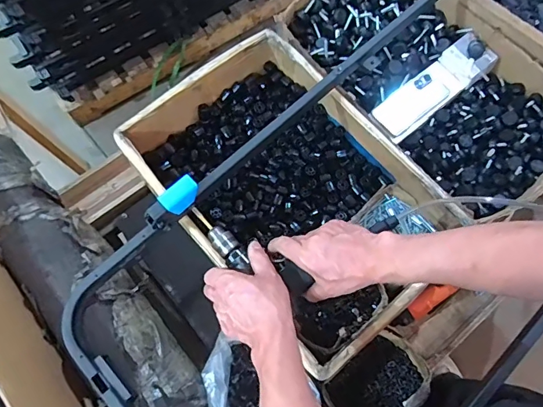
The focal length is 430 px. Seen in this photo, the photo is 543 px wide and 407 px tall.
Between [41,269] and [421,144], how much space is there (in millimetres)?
690

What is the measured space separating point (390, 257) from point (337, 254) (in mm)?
68

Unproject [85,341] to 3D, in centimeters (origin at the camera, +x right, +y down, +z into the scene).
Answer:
(-24.5, 18.4, 61.0)

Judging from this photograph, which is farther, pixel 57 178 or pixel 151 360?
pixel 57 178

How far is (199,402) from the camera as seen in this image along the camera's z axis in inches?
24.56

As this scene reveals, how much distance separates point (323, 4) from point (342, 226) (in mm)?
560

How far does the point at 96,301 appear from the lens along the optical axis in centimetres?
65.2

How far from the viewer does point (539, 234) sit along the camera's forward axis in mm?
409

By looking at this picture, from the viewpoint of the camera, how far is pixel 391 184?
786 mm

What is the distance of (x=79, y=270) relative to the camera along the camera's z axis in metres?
0.668

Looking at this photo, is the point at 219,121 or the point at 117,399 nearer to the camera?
the point at 117,399

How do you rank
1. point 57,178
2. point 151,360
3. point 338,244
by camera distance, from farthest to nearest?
1. point 57,178
2. point 151,360
3. point 338,244

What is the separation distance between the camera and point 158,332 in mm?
658

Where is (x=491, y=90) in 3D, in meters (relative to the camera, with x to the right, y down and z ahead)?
(0.470, -0.242, 0.868)

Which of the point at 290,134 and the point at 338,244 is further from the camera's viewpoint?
the point at 290,134

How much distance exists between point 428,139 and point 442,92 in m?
0.121

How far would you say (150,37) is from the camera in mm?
1732

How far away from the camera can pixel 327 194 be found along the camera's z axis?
0.825 meters

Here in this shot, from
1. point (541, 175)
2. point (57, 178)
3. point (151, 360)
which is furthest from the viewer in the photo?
point (57, 178)

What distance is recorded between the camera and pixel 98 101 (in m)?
1.739

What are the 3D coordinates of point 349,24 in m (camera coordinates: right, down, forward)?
(0.173, -0.390, 0.914)

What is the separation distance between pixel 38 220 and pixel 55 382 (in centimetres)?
24.0

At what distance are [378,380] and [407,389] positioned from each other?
0.050 metres
